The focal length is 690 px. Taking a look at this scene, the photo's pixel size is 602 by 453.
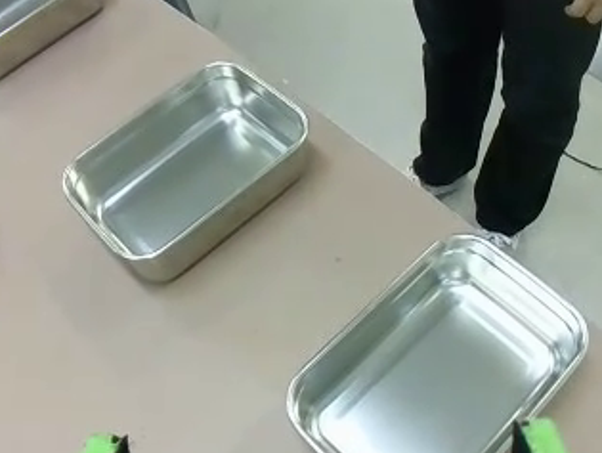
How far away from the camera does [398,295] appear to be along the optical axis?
467 millimetres

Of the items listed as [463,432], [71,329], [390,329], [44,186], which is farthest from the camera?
[44,186]

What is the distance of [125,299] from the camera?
0.535 metres

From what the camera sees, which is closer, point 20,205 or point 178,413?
point 178,413

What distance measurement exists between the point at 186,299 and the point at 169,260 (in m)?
0.038

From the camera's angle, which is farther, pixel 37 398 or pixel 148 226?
pixel 148 226

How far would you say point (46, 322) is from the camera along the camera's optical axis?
0.531 m

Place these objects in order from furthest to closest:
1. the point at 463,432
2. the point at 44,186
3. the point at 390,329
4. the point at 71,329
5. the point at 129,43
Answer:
the point at 129,43, the point at 44,186, the point at 71,329, the point at 390,329, the point at 463,432

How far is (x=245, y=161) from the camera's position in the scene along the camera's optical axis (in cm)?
59.6

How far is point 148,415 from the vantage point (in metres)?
0.481

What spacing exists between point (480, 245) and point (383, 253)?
0.089 m

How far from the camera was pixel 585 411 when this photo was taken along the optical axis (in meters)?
0.451

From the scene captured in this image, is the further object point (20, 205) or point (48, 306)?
point (20, 205)

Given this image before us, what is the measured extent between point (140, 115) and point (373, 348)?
0.273 meters

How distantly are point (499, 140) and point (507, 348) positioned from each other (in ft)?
2.937

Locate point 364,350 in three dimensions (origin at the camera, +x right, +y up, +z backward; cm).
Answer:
(4.4, -8.7, -47.5)

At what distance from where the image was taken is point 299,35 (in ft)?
6.617

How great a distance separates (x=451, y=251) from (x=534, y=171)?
2.982 feet

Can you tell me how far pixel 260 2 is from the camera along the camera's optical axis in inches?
83.39

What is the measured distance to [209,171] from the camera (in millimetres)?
594

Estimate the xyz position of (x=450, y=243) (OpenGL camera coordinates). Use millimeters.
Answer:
(104, -12, -472)

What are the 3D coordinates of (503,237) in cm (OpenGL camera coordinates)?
(45.7, -2.4, -151.0)

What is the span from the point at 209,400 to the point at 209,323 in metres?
0.061
